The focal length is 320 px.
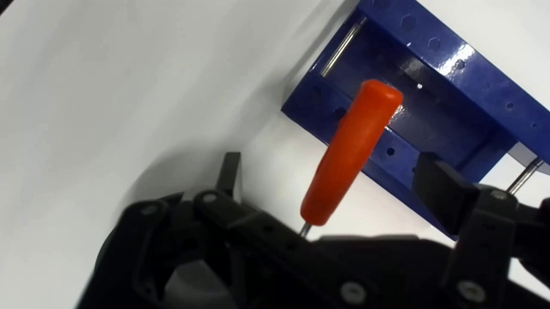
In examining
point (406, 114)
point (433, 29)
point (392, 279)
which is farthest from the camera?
point (406, 114)

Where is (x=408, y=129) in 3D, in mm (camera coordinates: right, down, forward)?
(131, -26, 313)

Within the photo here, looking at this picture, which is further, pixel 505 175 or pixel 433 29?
pixel 505 175

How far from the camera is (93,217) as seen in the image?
347mm

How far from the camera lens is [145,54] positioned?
12.77 inches

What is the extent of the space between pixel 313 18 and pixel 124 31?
19.2 cm

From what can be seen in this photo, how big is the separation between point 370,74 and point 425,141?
0.285 feet

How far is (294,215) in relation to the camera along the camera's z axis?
348 mm

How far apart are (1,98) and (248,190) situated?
0.269m

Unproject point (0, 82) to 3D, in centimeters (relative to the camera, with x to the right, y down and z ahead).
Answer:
(-28.0, -7.5, 32.0)

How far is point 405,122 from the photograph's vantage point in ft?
1.025

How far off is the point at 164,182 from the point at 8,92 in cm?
18.0

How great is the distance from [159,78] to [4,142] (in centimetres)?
17.6

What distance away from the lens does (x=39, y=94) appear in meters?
0.325

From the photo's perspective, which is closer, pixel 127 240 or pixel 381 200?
pixel 127 240

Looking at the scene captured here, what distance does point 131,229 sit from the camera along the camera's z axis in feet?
0.309

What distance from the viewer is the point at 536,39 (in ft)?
1.077

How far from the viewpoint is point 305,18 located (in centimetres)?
31.8

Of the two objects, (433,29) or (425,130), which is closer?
(433,29)

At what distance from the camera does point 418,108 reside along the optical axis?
1.010 ft

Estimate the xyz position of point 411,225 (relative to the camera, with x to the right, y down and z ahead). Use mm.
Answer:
(154, 80, 359)

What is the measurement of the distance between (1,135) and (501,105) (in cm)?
47.3

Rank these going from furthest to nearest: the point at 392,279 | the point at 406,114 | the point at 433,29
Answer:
the point at 406,114 → the point at 433,29 → the point at 392,279
